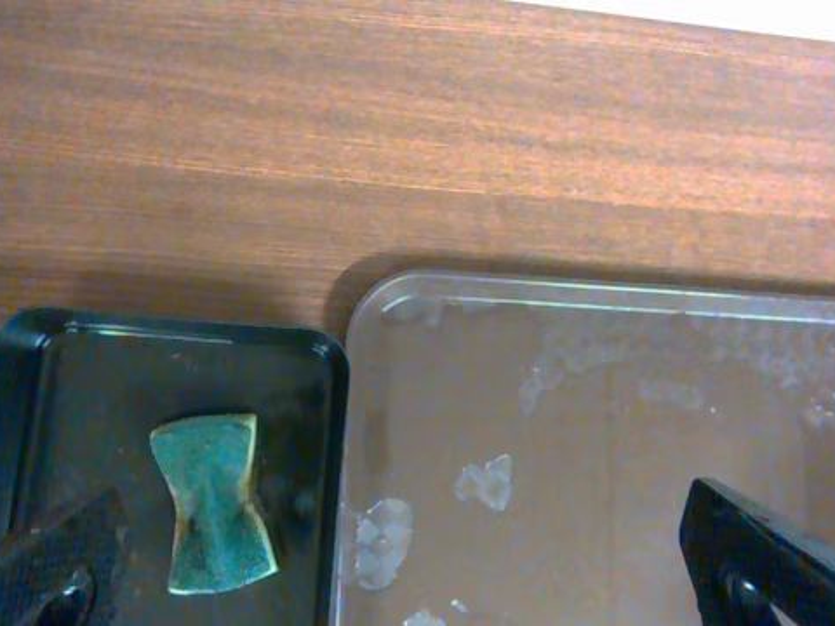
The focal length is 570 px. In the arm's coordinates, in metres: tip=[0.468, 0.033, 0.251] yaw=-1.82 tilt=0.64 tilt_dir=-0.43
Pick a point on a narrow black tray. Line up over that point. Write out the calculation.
Narrow black tray: at (96, 374)
Spot straight below the gripper: (351, 438)
Offset right in the picture ≈ -0.151 m
Offset up in the picture ≈ 0.036 m
Picture right, in the arm's axes = (cos(yaw), sin(yaw)) = (cos(-1.82), sin(-1.82)) = (-0.247, -0.969)
Picture up, in the arm's axes = (-sin(yaw), cos(yaw)) = (0.969, -0.247)
Move = offset right × picture right + offset up × picture up = -0.151 × (-0.247, -0.969) + 0.036 × (0.969, -0.247) = (0.072, 0.137) m
Goal = tip + move = (0.468, 0.033) + (0.072, 0.137) = (0.540, 0.170) m
Length of the move = √(0.072² + 0.137²) = 0.155 m
Lined up already (within 0.02 m)? 0.155 ≥ 0.02, so no
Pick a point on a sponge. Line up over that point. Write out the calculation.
Sponge: at (204, 446)
Spot straight below the gripper: (351, 438)
Offset right in the picture ≈ -0.081 m
Offset up in the picture ≈ -0.003 m
Picture right, in the arm's axes = (cos(yaw), sin(yaw)) = (cos(-1.82), sin(-1.82)) = (-0.247, -0.969)
Picture up, in the arm's axes = (-sin(yaw), cos(yaw)) = (0.969, -0.247)
Move = offset right × picture right + offset up × picture up = -0.081 × (-0.247, -0.969) + (-0.003) × (0.969, -0.247) = (0.017, 0.079) m
Goal = tip + move = (0.468, 0.033) + (0.017, 0.079) = (0.485, 0.112) m
Length of the move = √(0.017² + 0.079²) = 0.081 m
Lined up already (within 0.02 m)? 0.081 ≥ 0.02, so no
